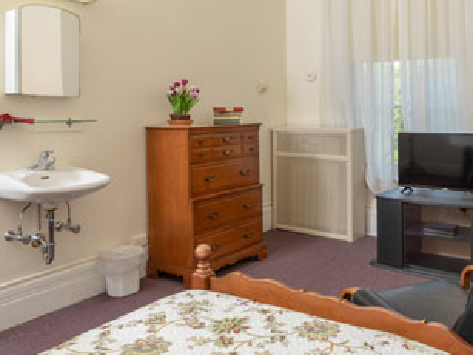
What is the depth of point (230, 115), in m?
3.99
